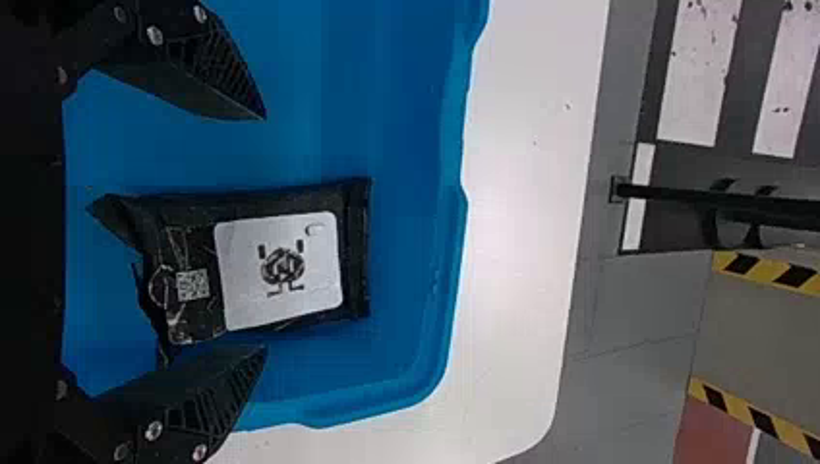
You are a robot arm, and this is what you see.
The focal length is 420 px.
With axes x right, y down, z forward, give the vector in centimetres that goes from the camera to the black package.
(-8.3, 1.3, 21.5)
